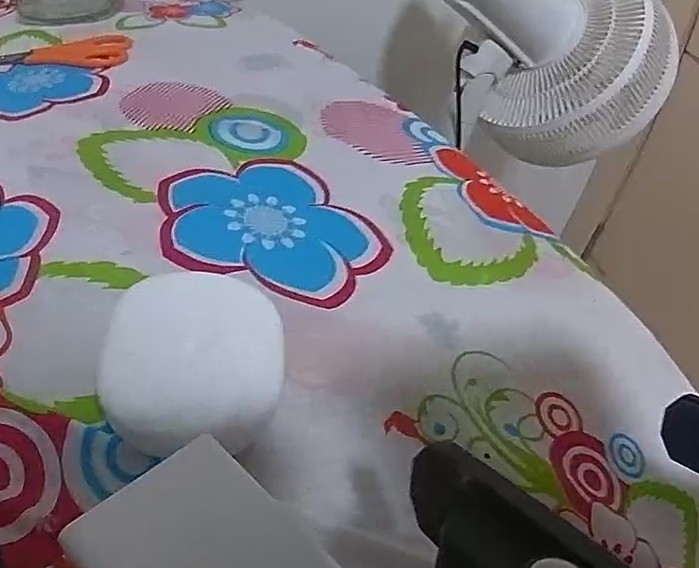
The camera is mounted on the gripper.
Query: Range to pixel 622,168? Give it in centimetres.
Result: Around 107.7 cm
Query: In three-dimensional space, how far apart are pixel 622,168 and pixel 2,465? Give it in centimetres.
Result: Around 119.9 cm
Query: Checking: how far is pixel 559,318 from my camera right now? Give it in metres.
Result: Around 0.203 m
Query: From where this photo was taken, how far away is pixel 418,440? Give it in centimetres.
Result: Around 15.0 cm
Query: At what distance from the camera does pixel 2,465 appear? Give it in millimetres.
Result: Around 115 mm
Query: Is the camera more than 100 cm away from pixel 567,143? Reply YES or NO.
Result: NO
